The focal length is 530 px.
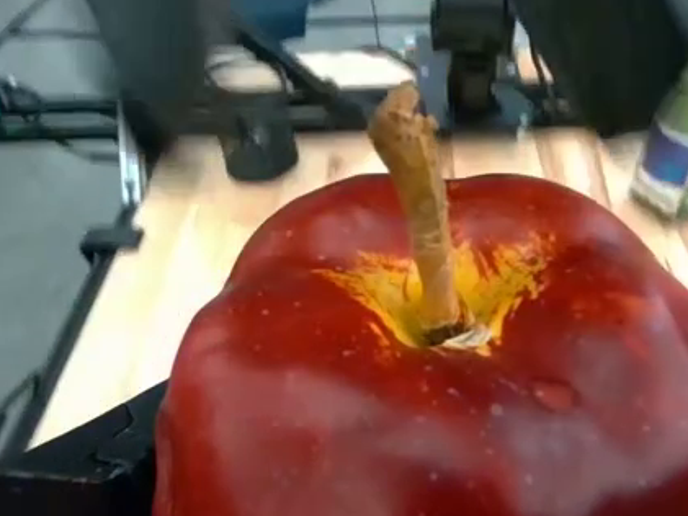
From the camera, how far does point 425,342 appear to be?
0.067 metres

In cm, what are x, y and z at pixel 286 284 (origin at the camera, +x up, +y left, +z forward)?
(-0.3, 0.7, 6.9)

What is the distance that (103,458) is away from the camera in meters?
0.062

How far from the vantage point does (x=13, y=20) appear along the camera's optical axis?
2.911 m

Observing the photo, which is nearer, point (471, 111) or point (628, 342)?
point (628, 342)

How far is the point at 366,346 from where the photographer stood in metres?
0.061

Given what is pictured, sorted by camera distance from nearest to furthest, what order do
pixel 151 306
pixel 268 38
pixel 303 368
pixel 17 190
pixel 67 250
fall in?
pixel 303 368, pixel 151 306, pixel 268 38, pixel 67 250, pixel 17 190

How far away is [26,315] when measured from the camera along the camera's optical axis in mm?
1607

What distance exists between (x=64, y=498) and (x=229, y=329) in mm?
23

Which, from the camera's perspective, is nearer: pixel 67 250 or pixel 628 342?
pixel 628 342

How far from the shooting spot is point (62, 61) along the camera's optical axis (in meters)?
2.593

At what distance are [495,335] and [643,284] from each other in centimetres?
2.1

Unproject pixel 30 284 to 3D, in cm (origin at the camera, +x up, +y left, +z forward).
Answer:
(-8.4, 96.2, 168.8)

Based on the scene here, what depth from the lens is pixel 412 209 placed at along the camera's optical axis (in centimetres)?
6.6

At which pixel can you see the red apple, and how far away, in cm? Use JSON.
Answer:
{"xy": [445, 379], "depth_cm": 5.7}

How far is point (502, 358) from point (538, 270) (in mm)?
16

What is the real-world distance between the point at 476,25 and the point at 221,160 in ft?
1.026

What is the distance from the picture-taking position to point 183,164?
62.0cm
